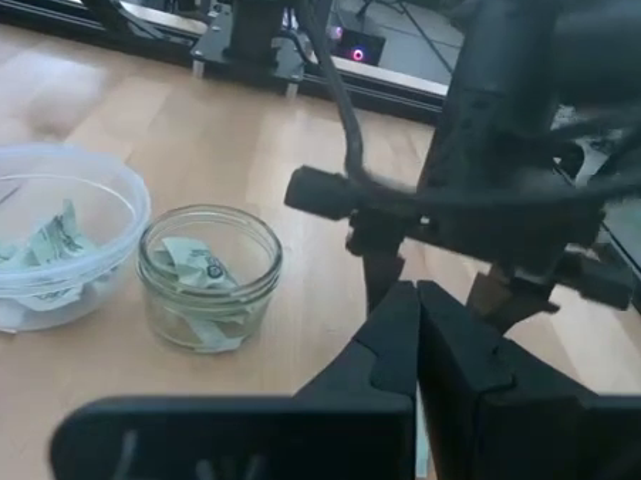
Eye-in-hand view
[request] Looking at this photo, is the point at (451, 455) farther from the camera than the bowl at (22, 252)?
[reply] no
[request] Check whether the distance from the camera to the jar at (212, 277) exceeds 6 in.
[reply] yes
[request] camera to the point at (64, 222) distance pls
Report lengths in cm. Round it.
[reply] 28 cm
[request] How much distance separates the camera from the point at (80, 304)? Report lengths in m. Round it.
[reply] 0.23 m
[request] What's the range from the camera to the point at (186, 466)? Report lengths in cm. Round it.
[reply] 4 cm
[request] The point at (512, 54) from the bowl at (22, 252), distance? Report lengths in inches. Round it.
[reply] 11 in
